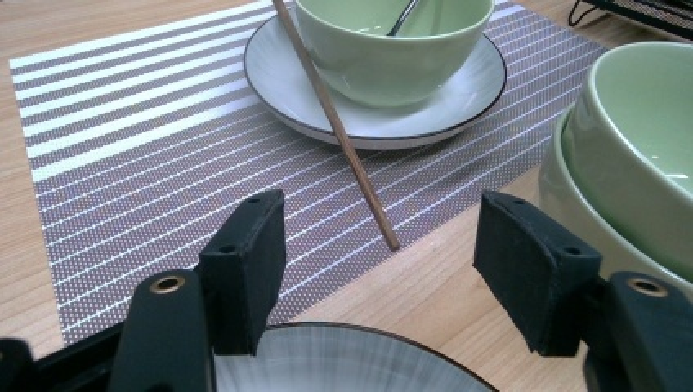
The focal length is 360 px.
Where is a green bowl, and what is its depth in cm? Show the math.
Position in the image: (383, 69)
Edge pixels: (309, 53), (469, 53)
Size in pixels = 469 − 309 = 160 px
Actual size ≈ 9.4 cm
Distance from the camera = focal length × actual size ÷ size in pixels = 360 × 9.4 ÷ 160 = 21.1 cm
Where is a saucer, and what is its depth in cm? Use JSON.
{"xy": [412, 126], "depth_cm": 23.6}
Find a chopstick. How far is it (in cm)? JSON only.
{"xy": [309, 67], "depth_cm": 22.0}
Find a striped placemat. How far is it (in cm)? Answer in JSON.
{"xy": [157, 141], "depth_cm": 22.9}
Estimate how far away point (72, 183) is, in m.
0.205
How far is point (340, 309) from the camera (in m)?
0.165
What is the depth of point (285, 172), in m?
0.217
